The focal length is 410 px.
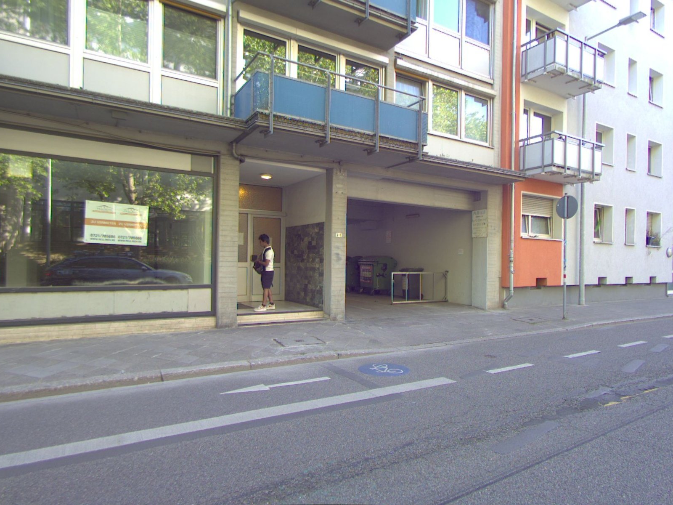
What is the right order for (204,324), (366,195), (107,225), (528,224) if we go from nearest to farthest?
(107,225) → (204,324) → (366,195) → (528,224)

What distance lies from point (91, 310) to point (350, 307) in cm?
587

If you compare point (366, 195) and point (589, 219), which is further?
point (589, 219)

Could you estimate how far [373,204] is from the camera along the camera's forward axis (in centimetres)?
1649

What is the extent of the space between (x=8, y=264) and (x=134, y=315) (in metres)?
5.76

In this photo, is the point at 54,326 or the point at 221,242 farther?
the point at 221,242

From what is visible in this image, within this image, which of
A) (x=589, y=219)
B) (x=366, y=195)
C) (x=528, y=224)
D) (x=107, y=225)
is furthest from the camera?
(x=589, y=219)

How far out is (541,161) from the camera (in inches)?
467

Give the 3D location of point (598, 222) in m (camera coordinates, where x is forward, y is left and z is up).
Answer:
(15.69, -9.82, 1.06)

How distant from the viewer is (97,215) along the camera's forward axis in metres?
7.15

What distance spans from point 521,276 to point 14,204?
46.9 ft

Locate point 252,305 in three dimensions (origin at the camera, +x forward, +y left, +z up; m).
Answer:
(9.04, 1.86, -1.11)

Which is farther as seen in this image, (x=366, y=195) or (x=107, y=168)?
(x=366, y=195)

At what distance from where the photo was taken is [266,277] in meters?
9.22

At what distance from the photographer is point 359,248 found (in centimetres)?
1798

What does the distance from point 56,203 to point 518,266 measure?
17555mm

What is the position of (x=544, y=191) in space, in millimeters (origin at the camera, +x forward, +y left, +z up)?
(13424, -6681, 1892)

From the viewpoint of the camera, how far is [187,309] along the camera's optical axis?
789cm

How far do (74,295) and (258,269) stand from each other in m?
3.62

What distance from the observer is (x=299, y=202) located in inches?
423

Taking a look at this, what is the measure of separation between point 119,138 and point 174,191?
3.53m

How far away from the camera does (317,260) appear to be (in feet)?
32.1

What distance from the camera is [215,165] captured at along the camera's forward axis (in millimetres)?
8142
